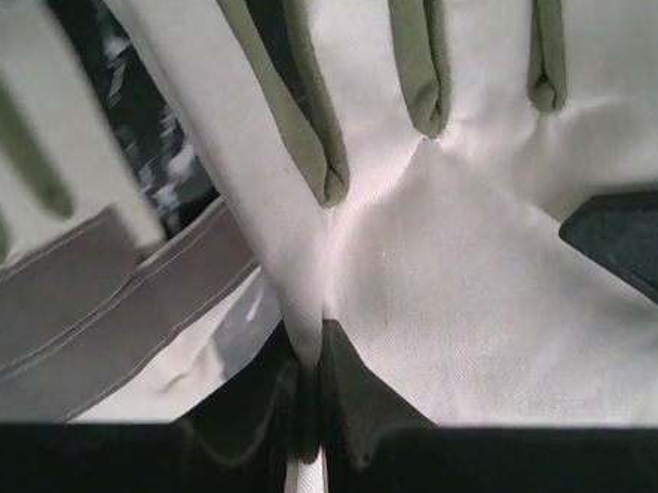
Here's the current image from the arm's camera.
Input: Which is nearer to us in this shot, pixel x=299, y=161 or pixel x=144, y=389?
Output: It looks like pixel x=299, y=161 is nearer.
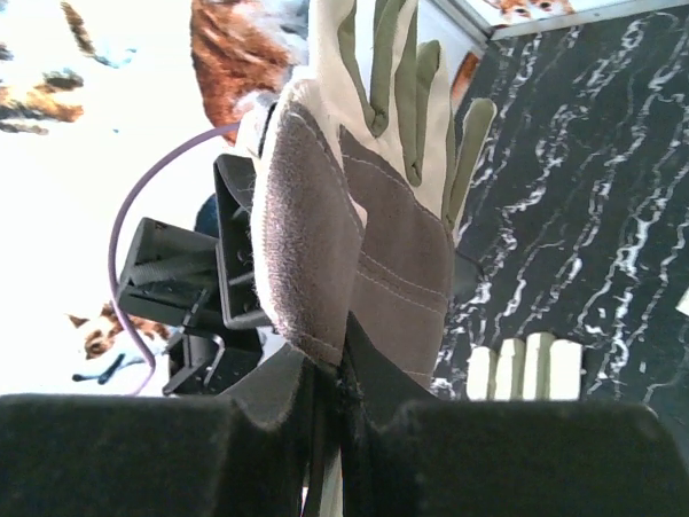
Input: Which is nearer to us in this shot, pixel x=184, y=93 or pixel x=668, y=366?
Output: It looks like pixel x=668, y=366 is nearer.
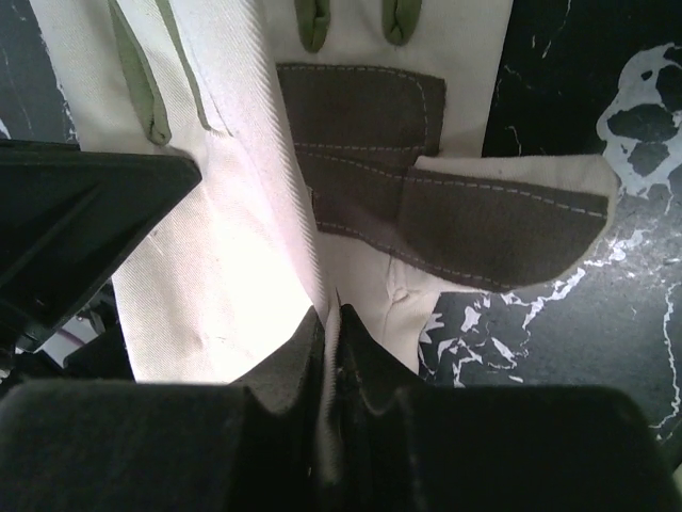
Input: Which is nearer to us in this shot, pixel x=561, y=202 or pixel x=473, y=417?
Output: It looks like pixel x=473, y=417 is nearer.
